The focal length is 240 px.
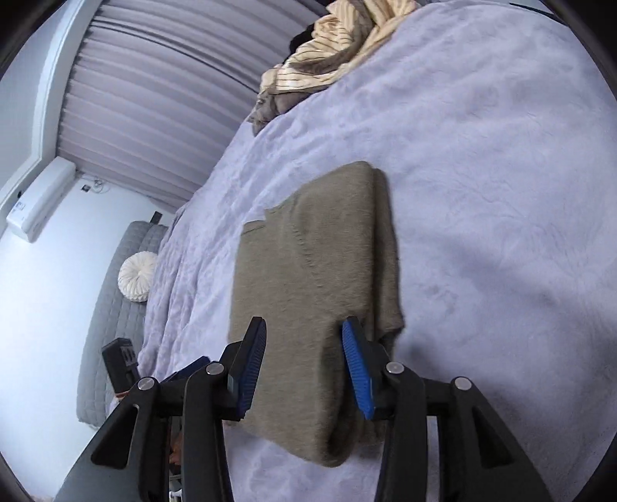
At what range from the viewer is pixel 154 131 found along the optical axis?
1454mm

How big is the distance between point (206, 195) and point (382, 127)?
1249mm

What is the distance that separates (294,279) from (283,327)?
0.142ft

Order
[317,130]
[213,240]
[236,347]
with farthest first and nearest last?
[213,240] → [317,130] → [236,347]

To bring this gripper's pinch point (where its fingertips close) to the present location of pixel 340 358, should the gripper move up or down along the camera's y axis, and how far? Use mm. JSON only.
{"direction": "down", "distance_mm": 26}

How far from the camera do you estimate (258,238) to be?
0.300m

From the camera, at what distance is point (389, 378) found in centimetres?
7.3

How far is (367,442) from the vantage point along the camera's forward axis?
0.383 feet

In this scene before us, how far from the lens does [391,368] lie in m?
0.077

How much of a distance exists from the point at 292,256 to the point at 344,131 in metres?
0.186

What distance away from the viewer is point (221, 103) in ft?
4.596

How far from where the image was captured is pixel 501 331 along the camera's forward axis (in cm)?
8.7

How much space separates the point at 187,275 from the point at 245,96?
136.4 centimetres

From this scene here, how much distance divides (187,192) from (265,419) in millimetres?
2332

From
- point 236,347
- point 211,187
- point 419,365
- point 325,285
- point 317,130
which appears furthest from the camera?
point 211,187

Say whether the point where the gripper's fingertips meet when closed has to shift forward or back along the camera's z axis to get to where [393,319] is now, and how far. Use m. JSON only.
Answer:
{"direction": "forward", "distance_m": 0.021}

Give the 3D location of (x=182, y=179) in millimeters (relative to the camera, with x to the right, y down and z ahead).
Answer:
(-1113, -780, 1908)

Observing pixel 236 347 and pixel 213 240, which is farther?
pixel 213 240

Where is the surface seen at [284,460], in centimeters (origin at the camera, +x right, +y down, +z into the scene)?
(-1.7, 18.4, 16.4)

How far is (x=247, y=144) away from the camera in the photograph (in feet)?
2.676

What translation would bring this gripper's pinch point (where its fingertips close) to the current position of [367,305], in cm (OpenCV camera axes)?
(4.2, -0.9, 2.1)

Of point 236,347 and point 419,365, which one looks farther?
point 419,365

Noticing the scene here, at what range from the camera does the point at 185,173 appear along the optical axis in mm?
1855

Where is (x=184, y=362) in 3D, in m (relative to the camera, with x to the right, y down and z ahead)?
(-0.347, 0.290, 0.591)

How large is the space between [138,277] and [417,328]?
5.314 ft

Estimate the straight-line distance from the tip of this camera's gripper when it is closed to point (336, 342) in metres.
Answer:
0.033

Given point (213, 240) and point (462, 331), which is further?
point (213, 240)
